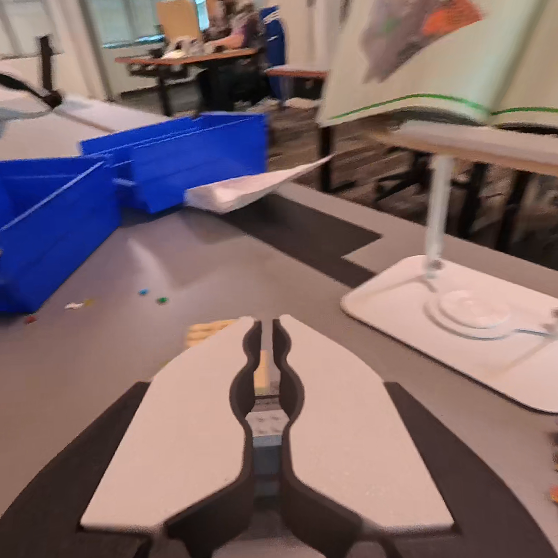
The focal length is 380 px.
Query: What margin of depth does the spot at (503, 221) have over the spot at (536, 527)?
Result: About 183.0 centimetres.
Query: Distance from camera: which is greater, the spot at (177, 345) or the spot at (247, 489)?
Result: The spot at (177, 345).
Query: what depth is the spot at (500, 41) at
Result: About 29.6 centimetres.
Query: What's the straight distance from the spot at (1, 248) over to the spot at (177, 345)?
Result: About 20.5 centimetres.
